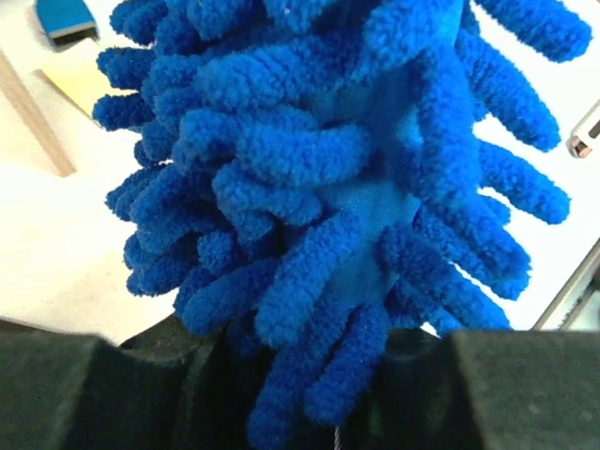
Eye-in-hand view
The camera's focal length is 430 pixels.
the spot at (231, 197) observed depth: 7.0 centimetres
distance from camera to the spot at (328, 368): 7.3 centimetres
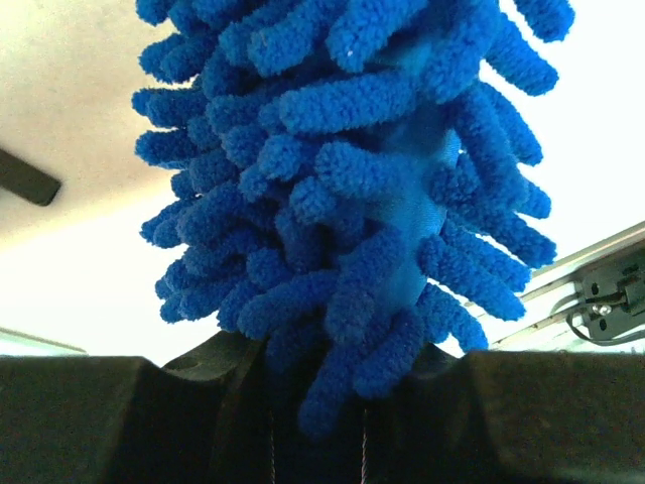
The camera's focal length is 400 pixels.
the spot at (31, 297) observed depth: 27.2 centimetres
distance from camera to the spot at (272, 396): 8.8 centimetres
